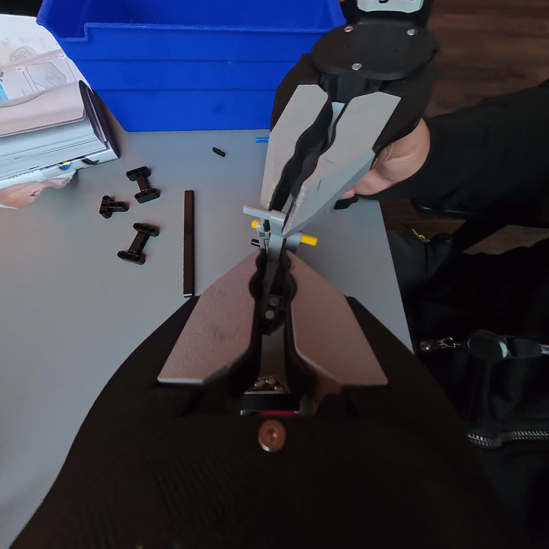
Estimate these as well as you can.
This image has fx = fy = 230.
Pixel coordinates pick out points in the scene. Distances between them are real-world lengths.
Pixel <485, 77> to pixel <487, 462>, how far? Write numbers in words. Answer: two thousand two hundred eighty millimetres
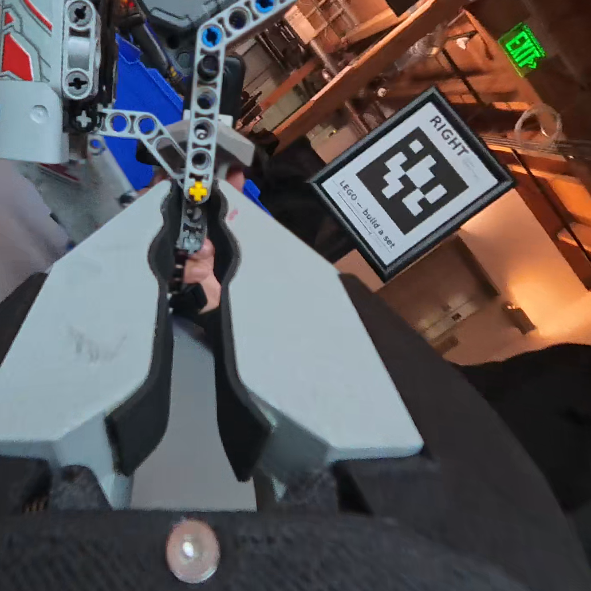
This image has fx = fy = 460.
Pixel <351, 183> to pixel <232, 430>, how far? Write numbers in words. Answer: eight hundred seventy-four millimetres
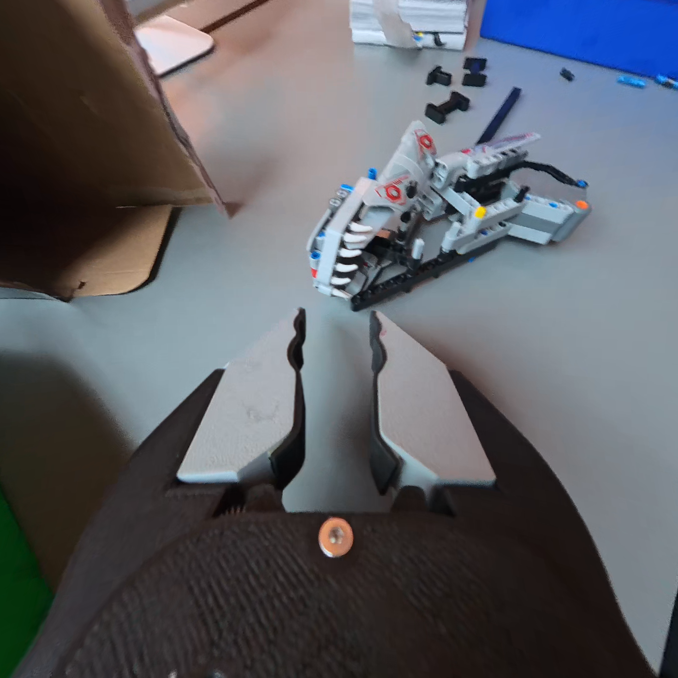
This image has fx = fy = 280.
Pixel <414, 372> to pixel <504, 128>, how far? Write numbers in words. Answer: three hundred millimetres
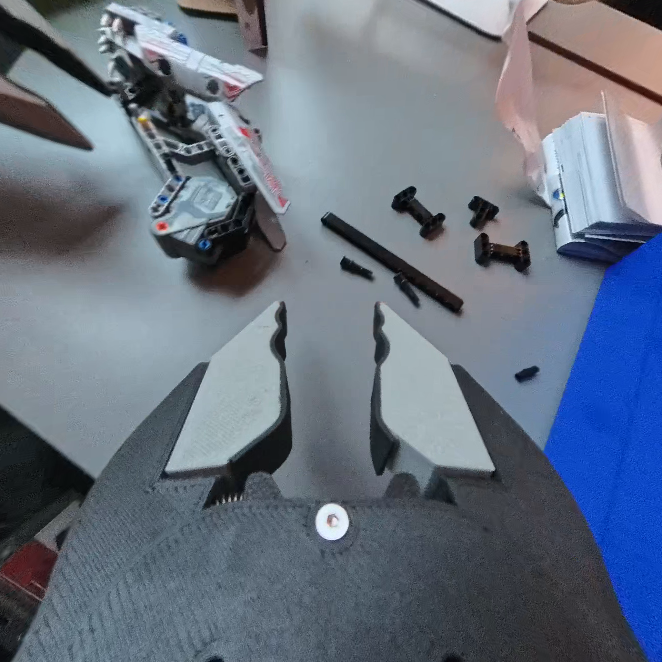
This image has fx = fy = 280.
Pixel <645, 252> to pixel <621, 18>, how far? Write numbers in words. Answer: four hundred forty-eight millimetres
